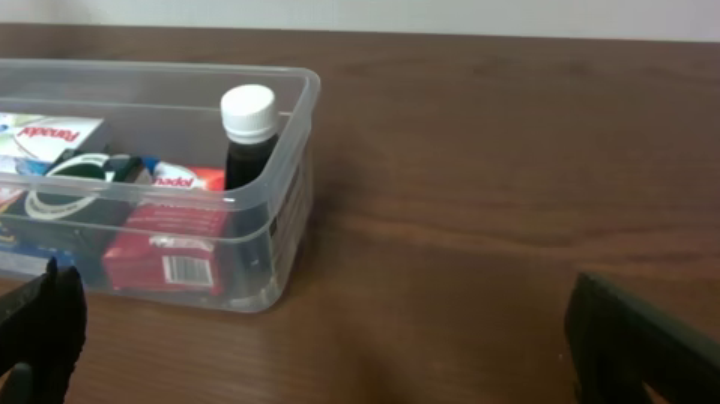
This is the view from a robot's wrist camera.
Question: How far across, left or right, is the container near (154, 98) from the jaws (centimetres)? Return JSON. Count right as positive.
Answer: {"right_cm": -12.5}

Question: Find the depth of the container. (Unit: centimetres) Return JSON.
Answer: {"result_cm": 35.1}

